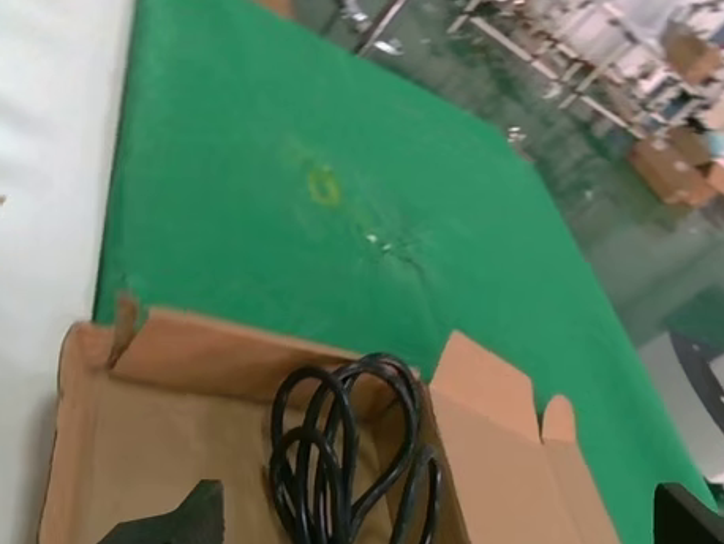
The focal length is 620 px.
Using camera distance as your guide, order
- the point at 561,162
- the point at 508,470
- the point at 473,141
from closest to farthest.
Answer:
the point at 508,470 → the point at 473,141 → the point at 561,162

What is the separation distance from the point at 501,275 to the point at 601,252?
2.788 metres

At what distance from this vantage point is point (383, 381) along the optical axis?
15.01 inches

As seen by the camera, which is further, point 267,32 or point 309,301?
point 267,32

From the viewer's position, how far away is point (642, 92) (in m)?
4.928

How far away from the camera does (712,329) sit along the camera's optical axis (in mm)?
3346

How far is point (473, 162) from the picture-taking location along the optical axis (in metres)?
0.793

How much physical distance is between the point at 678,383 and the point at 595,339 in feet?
5.286

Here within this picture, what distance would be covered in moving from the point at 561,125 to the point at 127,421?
4.362 m

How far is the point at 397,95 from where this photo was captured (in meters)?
0.781

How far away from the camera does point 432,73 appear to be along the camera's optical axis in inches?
137.37

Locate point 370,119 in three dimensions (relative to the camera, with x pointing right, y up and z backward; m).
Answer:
(0.010, 0.174, -0.698)

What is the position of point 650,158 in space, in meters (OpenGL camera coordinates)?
(2.227, 0.873, -4.626)

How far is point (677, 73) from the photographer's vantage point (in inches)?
173.19

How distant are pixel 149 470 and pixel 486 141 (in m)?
0.687

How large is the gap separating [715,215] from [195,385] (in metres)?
5.648

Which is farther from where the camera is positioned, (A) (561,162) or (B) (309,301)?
(A) (561,162)

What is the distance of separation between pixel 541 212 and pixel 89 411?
65.8cm

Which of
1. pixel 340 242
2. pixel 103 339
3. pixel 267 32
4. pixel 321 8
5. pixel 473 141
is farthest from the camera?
pixel 321 8

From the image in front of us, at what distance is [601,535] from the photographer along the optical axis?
47.6 cm

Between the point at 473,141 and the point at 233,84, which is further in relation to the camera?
the point at 473,141

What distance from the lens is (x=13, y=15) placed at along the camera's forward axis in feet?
1.517

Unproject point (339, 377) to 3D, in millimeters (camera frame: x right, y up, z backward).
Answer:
(-12, -56, -338)
